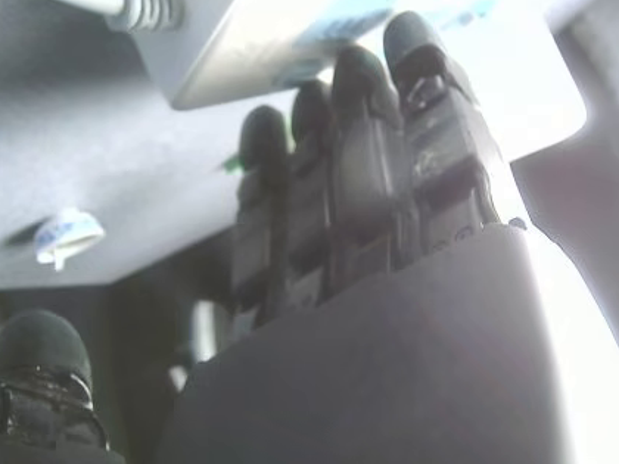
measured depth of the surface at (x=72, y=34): 13.9 cm
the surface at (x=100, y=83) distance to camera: 17.4 cm
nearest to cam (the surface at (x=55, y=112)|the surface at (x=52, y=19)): The surface at (x=52, y=19)
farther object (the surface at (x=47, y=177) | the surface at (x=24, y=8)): The surface at (x=47, y=177)
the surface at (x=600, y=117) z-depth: 59.2 cm
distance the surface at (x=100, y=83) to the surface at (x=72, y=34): 3.6 cm
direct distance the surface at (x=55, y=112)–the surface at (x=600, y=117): 61.1 cm
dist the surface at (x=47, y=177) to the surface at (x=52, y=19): 12.3 cm
